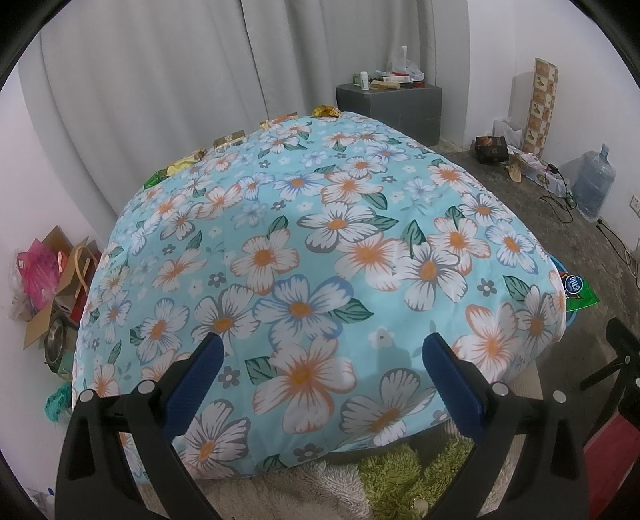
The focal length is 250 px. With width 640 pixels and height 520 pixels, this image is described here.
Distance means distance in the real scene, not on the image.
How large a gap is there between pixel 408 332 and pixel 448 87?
1627mm

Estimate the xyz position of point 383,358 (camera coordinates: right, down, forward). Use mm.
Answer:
(42, 58, 152)

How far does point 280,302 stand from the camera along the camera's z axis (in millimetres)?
190

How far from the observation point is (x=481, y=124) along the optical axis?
114.3cm

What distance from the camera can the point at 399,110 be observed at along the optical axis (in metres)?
1.027

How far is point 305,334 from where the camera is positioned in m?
0.170

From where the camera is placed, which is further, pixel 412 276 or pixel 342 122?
pixel 342 122

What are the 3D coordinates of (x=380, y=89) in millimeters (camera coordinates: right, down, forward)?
(302, -898, 967)

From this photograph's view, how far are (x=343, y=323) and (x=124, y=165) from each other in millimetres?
1294

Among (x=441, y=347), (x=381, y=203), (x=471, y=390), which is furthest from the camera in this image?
(x=381, y=203)

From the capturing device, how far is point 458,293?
0.558ft

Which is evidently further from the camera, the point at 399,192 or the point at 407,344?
the point at 399,192

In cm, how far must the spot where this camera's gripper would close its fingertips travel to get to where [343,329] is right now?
4.2

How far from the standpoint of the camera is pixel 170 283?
0.216 metres

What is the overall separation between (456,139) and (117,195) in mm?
1985

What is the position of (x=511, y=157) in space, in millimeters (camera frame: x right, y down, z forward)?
(1125, -656, 1008)

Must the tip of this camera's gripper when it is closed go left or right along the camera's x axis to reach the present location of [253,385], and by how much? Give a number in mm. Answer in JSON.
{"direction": "left", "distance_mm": 44}

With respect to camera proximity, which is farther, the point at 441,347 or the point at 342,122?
the point at 342,122

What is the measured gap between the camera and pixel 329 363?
6.06 inches

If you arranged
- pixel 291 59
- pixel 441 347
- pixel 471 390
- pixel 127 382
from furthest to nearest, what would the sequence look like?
pixel 291 59
pixel 127 382
pixel 441 347
pixel 471 390

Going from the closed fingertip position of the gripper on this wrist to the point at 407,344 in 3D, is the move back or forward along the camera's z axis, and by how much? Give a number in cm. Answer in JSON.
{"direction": "forward", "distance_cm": 2.4}

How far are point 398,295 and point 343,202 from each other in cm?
13.0

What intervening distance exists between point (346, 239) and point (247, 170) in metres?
0.227

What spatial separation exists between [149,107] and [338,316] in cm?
121.5

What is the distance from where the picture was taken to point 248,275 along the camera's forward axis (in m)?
0.211

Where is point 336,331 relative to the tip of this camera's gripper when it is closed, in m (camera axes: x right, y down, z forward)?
(0.012, 0.009, 0.038)

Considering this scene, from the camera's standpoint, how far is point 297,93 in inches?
37.30
